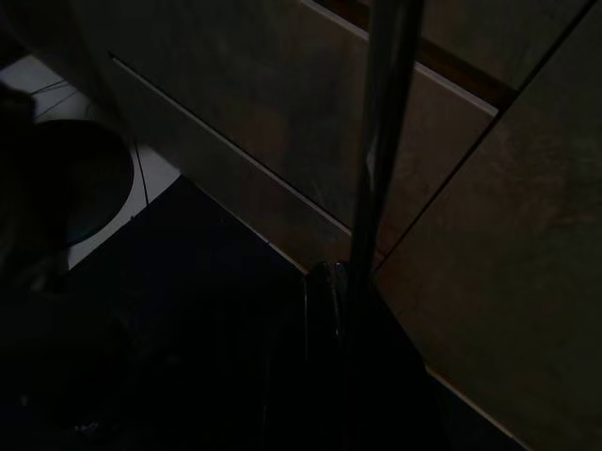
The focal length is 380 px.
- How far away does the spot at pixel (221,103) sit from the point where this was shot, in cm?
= 43.8
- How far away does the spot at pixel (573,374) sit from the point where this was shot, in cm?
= 36.7
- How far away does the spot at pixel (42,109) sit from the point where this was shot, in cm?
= 91.8
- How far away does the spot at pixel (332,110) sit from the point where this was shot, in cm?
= 31.8
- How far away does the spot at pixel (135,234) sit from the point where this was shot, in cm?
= 81.3
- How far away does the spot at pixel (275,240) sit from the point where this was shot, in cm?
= 68.6
